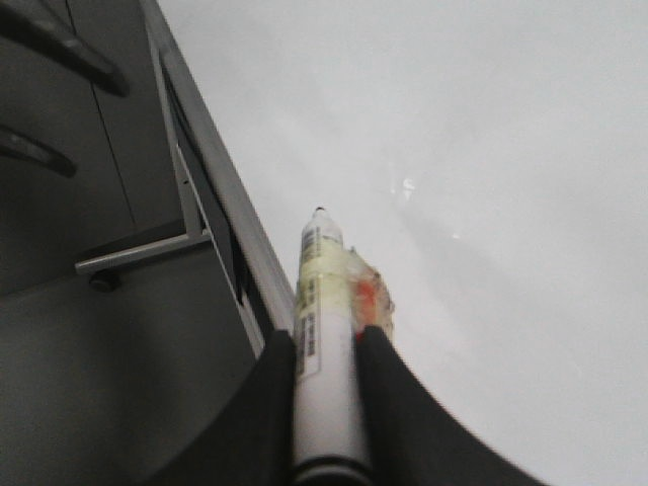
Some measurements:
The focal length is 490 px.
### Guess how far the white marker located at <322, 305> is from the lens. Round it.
0.12 m or so.

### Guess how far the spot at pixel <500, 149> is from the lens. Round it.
0.23 m or so.

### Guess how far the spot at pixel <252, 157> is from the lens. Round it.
0.35 m or so.

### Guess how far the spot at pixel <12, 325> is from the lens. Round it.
1.29 m or so.

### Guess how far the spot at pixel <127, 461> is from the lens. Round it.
1.08 m or so.

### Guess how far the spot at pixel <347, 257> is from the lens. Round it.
0.14 m or so.

